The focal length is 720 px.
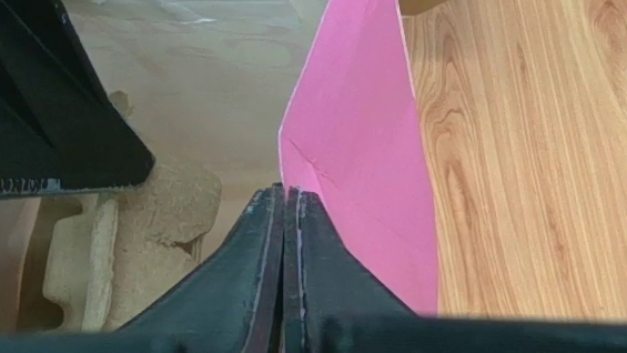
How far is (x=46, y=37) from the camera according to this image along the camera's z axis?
0.613 ft

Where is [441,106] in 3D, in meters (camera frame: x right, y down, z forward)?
(0.097, -0.055, 0.551)

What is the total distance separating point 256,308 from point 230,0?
13.5cm

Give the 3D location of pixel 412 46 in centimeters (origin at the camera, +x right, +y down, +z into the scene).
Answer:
(7.6, -10.1, 55.0)

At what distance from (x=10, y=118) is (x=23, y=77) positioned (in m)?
0.011

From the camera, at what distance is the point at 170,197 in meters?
0.237

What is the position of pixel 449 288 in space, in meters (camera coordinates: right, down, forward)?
(0.098, 0.079, 0.526)

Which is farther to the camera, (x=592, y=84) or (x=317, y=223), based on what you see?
(x=592, y=84)

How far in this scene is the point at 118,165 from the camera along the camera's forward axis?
0.697ft

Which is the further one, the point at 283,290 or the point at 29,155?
the point at 29,155

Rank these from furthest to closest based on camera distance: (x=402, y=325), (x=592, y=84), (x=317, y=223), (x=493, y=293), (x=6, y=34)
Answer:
(x=592, y=84)
(x=493, y=293)
(x=6, y=34)
(x=317, y=223)
(x=402, y=325)

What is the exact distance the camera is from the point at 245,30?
0.707 ft

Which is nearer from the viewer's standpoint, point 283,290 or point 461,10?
point 283,290

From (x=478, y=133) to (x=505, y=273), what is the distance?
0.107 metres

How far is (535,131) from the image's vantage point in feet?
1.900

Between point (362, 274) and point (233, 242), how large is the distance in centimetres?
2.4

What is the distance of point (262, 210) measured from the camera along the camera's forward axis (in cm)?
13.4

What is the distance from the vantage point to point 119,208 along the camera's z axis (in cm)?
22.5

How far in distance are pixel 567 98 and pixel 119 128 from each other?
1.547 feet

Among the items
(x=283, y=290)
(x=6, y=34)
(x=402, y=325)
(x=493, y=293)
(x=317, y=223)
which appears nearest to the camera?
(x=402, y=325)

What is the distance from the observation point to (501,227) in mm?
552

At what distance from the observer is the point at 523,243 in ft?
1.824

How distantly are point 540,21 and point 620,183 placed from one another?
149 millimetres
